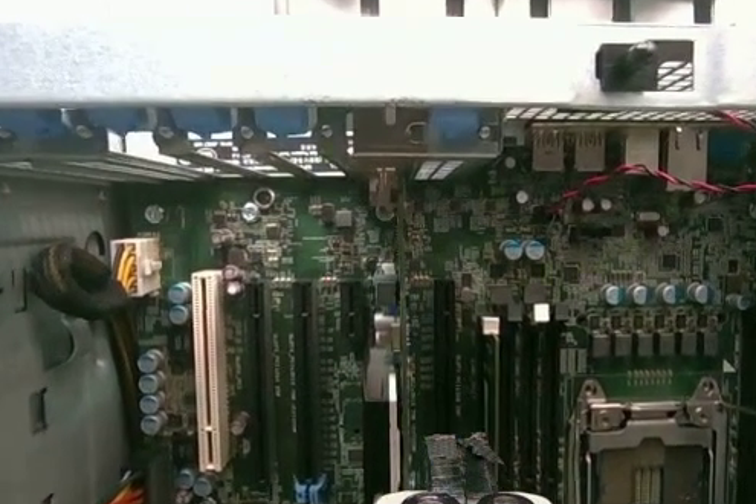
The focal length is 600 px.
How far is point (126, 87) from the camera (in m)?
0.113
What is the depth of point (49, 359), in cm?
21.2
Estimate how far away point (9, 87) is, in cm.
11.2
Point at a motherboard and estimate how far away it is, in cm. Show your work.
Position in the image: (544, 300)
Endpoints: (141, 352), (740, 326)
Span in pixels = √((740 - 141)² + (352 - 326)²) = 600 px
Actual span ≈ 27.3 cm
Depth = focal length × actual span / span in pixels = 600 × 27.3 / 600 = 27.3 cm
